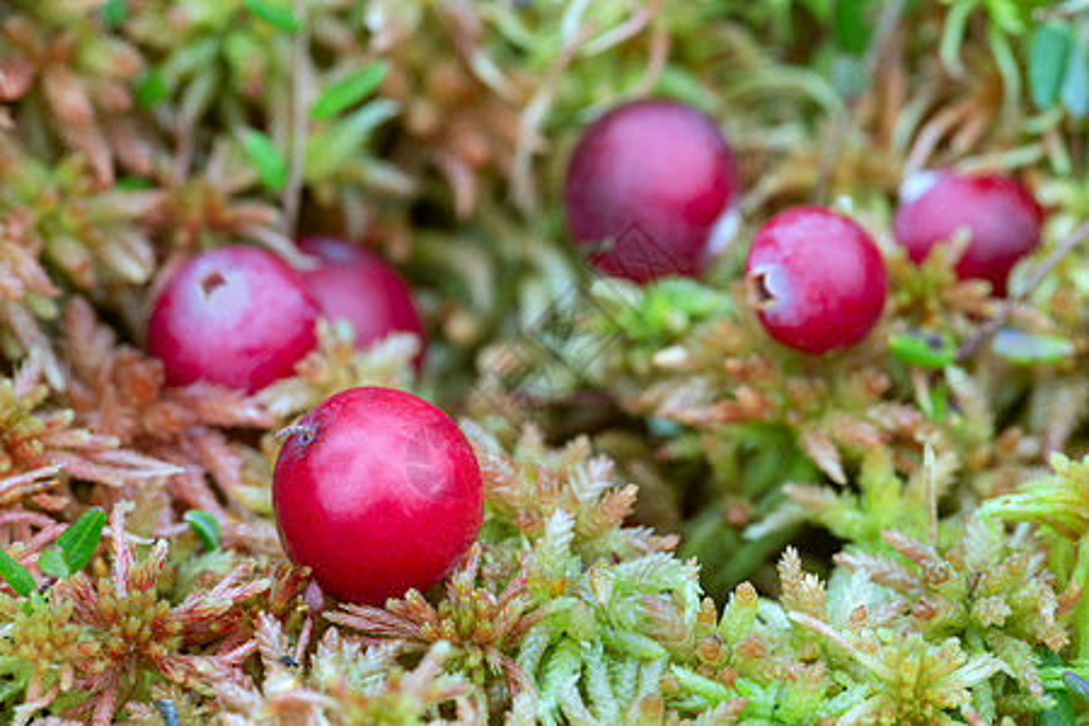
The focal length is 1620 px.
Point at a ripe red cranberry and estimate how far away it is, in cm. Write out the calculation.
Location: (376, 494)
Edges: (354, 388), (398, 596)
Size in the image = sqrt((398 - 354)**2 + (596 - 388)**2) = 213 px
Actual size ~ 1.2 cm
Distance = focal length * actual size / size in the image = 1620 * 1.2 / 213 = 9.1 cm
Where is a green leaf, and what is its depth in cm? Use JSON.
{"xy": [1049, 61], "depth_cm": 12.4}
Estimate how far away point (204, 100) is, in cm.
13.1
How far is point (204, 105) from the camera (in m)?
0.131
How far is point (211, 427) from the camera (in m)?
0.113
